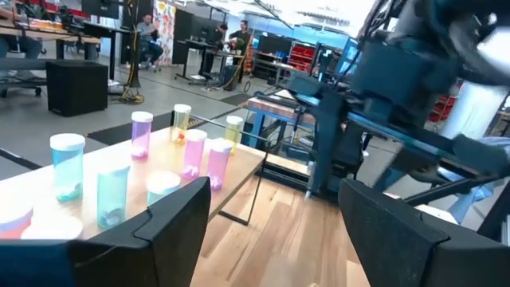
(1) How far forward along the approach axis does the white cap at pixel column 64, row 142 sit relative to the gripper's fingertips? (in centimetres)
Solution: 12.5cm.
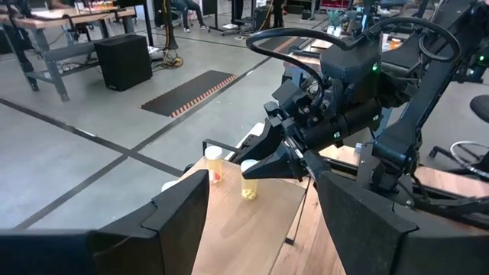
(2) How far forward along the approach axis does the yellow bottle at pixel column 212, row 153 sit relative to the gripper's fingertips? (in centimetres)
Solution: 25.6cm.
